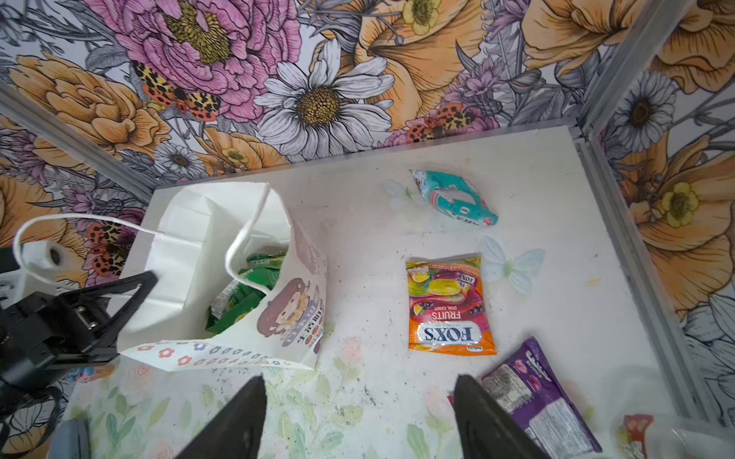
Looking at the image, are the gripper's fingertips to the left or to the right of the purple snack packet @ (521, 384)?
Left

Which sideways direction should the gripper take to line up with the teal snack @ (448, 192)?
Right

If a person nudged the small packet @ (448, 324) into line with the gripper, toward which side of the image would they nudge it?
Left

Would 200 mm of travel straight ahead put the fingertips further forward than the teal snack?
No

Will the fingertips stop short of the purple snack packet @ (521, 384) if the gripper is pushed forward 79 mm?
Yes

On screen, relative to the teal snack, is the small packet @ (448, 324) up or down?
Down

